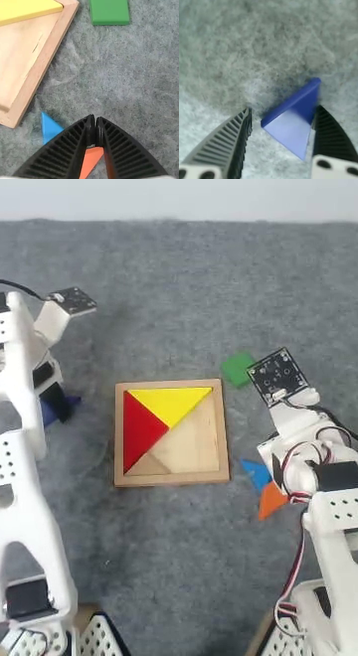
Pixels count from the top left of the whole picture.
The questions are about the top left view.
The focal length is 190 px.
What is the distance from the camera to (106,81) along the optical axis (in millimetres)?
177

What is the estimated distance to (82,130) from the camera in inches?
4.53

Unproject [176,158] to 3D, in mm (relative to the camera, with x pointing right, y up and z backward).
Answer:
(82, -65, -176)

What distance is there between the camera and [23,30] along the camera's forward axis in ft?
0.559

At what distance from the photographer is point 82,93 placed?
173 mm

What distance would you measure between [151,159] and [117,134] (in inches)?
1.07

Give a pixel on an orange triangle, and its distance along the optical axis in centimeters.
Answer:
(90, 158), 16.0 centimeters

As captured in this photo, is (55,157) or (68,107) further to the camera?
(68,107)

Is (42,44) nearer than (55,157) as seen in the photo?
No

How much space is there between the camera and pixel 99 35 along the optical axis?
18.0cm

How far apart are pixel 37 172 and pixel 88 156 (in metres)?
0.082

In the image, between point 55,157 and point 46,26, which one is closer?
point 55,157

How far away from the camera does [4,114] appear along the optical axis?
0.155m

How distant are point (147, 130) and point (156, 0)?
0.133 meters

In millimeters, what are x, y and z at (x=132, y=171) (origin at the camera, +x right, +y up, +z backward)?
(18, -36, -82)

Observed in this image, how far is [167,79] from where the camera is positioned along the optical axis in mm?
185

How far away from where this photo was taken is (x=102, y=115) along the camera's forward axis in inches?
6.82
